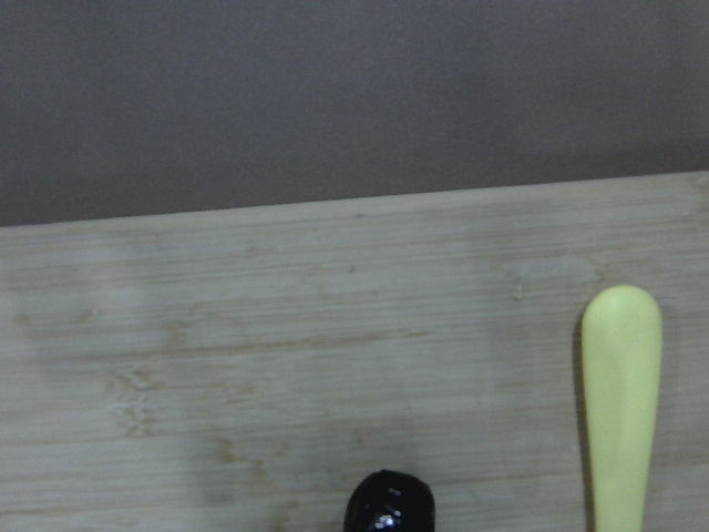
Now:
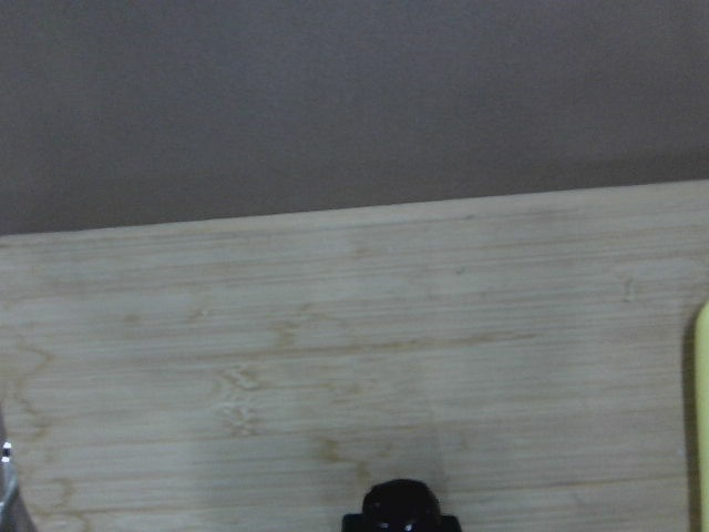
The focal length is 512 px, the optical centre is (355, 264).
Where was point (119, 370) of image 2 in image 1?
[9, 371]
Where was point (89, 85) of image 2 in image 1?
out of view
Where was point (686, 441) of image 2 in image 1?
[579, 438]
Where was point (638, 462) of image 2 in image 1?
[533, 459]
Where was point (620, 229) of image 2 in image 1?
[507, 228]
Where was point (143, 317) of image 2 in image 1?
[32, 317]
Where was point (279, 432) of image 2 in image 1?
[174, 433]
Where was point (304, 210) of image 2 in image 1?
[202, 208]
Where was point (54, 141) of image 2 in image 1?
out of view
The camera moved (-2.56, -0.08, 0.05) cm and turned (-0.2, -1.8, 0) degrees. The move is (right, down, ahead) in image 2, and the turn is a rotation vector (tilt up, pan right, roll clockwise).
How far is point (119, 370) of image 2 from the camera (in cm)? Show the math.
Same point in image 1: (9, 371)
Lens distortion: small
Corrected for the turn = (9, 371) rotated by (0.2, 1.8, 0) degrees = (32, 367)
Shift in x = 32 - 119 = -87 px
Pixels from centre = 32 - 355 = -323 px
Depth = (focal length × move right - pixels from centre × move ahead) / shift = (512 × (-2.56) - (-323) × 0.05) / (-87) = (-1310.72 - (-16.15)) / (-87) = -1294.57 / (-87) = 14.9 cm
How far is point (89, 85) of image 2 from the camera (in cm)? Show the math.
Same point in image 1: out of view, so can't triangulate
Depth by eye ≈ 15.1 cm
